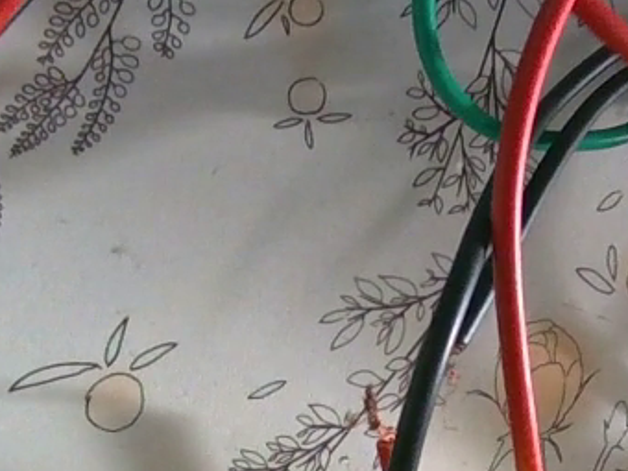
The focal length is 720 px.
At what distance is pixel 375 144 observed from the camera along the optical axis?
0.362 ft

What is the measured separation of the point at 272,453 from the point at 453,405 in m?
0.03

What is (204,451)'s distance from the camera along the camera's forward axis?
104 millimetres

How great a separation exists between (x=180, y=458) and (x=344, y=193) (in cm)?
4.6

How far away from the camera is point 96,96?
0.343 feet

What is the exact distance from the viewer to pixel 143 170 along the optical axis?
105mm

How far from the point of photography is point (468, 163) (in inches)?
4.43

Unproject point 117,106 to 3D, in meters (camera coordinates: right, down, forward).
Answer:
(-0.027, -0.018, 0.105)

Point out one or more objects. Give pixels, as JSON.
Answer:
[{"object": "red cable", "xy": [508, 224]}, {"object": "black cable", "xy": [449, 314]}, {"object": "green cable", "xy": [431, 19]}]

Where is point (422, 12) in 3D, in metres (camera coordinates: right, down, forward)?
(0.016, -0.033, 0.108)

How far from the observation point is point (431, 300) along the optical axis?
11.1 centimetres

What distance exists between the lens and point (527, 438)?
0.290ft

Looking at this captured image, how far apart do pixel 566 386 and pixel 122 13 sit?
0.09 meters

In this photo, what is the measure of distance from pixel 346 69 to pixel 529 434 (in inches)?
2.33

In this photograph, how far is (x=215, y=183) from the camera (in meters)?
0.11
